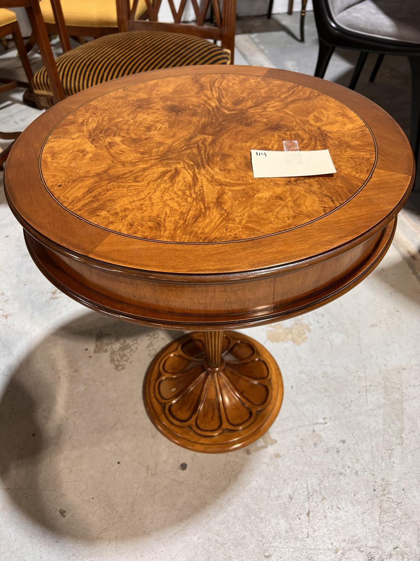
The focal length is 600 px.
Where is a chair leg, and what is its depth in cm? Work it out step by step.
Position in the image: (22, 52)
Edge pixels: (13, 22), (30, 86)
Size in the image = √((30 − 13)² + (86 − 22)²) = 66 px
Actual size ≈ 24.4 cm
Distance = focal length × actual size / size in the image = 600 × 24.4 / 66 = 221.8 cm
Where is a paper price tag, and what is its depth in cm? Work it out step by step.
Position in the image: (291, 162)
Edge pixels: (252, 162), (333, 164)
Size in the image = √((333 − 252)² + (164 − 162)²) = 81 px
Actual size ≈ 13.7 cm
Distance = focal length × actual size / size in the image = 600 × 13.7 / 81 = 101.5 cm
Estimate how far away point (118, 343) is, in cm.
144.7
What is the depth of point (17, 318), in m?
1.516
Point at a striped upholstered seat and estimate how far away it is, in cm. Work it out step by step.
Position in the image: (128, 58)
Edge pixels: (35, 75), (228, 52)
Size in the image = √((228 − 35)² + (75 − 52)²) = 194 px
Actual size ≈ 54.7 cm
Distance = focal length × actual size / size in the image = 600 × 54.7 / 194 = 169.2 cm
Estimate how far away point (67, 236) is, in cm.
90.1
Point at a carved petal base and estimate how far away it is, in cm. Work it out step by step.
Position in the image: (212, 392)
Edge pixels: (143, 396), (282, 390)
Size in the image = √((282 − 143)² + (396 − 390)²) = 139 px
Actual size ≈ 29.9 cm
Distance = focal length × actual size / size in the image = 600 × 29.9 / 139 = 129.1 cm
